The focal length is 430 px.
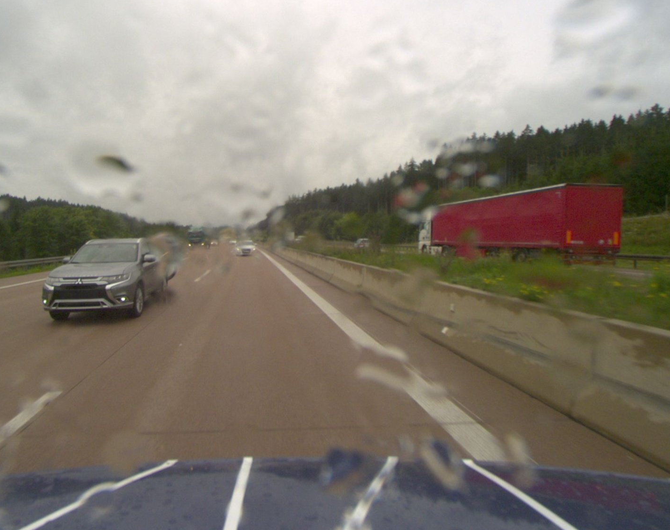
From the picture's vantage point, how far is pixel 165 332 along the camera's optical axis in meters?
7.42

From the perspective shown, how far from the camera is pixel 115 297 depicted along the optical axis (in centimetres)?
744

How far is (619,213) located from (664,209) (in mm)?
1989

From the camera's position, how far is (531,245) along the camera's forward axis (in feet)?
78.0

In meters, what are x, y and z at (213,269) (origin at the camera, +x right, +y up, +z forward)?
(-6.76, -0.26, 22.32)

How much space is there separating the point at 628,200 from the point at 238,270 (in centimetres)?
1662

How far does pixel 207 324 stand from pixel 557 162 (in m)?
56.6

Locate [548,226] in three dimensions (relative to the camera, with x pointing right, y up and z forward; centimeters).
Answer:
(952, 189, 2263)

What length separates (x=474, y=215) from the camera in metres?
29.0

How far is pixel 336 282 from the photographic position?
1349 cm

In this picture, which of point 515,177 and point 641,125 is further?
point 515,177

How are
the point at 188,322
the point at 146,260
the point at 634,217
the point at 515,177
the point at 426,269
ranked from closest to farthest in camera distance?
the point at 188,322 < the point at 146,260 < the point at 426,269 < the point at 634,217 < the point at 515,177

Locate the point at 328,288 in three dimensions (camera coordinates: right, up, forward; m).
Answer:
(-0.39, -0.73, 13.61)

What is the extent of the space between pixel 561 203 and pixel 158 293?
18.7 metres

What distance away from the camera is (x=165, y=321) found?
27.8 ft

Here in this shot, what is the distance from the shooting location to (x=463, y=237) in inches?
1193

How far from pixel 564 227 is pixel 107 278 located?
2003cm

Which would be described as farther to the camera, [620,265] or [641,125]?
[641,125]

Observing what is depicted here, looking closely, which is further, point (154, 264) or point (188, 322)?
point (154, 264)

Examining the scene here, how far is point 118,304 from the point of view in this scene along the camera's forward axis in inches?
293

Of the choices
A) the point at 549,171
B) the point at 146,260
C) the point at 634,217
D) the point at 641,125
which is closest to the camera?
the point at 146,260

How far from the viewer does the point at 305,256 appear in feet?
70.3

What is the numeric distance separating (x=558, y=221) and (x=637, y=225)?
9.44ft
